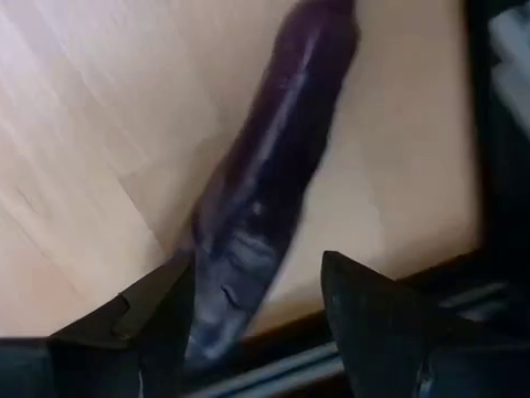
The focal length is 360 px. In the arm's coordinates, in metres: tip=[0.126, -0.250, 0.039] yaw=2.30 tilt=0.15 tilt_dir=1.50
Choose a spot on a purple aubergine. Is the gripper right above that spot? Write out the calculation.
Purple aubergine: at (282, 155)
Spot straight below the gripper: (252, 233)
Gap right in the picture: about 0.010 m
Gap up in the picture: about 0.027 m
Picture right, in the arm's axes = (cos(yaw), sin(yaw)) = (cos(2.30), sin(2.30)) = (-0.666, 0.746)
Picture up, in the arm's axes = (-sin(yaw), cos(yaw)) = (-0.746, -0.666)
Move = gap right * picture right + gap up * picture up = 0.010 * (-0.666, 0.746) + 0.027 * (-0.746, -0.666) = (-0.027, -0.011) m
New position = tip + move = (0.126, -0.250) + (-0.027, -0.011) = (0.099, -0.261) m
Distance to move = sqrt((-0.027)^2 + (-0.011)^2) = 0.029 m
Lined up (within 0.02 m)? 0.029 >= 0.02, so no
